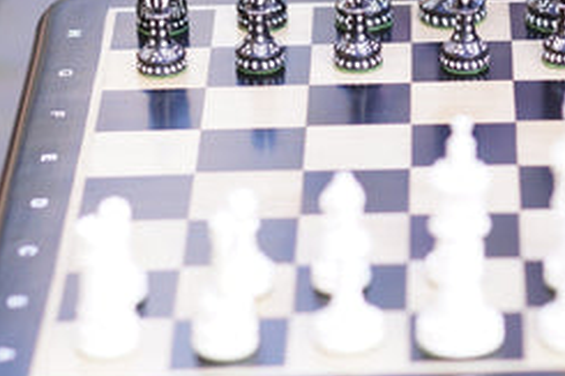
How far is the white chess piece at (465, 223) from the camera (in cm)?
174.3
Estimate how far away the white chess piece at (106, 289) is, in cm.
173.2
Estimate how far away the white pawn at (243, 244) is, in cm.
175.8
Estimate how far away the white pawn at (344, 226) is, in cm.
177.1
